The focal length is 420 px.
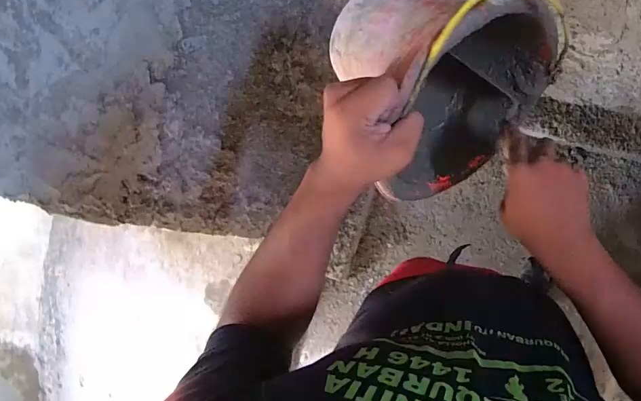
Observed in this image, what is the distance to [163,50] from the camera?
0.824 metres

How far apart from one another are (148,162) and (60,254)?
2.042 m

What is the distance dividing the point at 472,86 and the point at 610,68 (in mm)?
791

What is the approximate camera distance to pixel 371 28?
16.92 inches

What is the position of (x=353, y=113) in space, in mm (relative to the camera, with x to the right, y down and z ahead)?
(27, -72, 341)

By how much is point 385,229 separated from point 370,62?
1.217 metres

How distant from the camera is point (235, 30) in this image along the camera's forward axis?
3.270 feet

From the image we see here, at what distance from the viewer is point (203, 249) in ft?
6.386

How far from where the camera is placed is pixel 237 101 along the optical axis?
3.560 feet

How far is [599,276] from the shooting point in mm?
336

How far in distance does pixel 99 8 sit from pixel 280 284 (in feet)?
1.984

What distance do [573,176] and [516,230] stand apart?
83 mm

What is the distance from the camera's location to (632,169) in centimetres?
121.4

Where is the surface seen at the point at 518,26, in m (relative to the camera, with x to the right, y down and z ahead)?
(0.242, -0.216, 0.445)

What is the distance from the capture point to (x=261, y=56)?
1.114m

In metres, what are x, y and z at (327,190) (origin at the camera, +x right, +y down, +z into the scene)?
(0.007, -0.010, 0.395)

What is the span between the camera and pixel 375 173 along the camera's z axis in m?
0.377
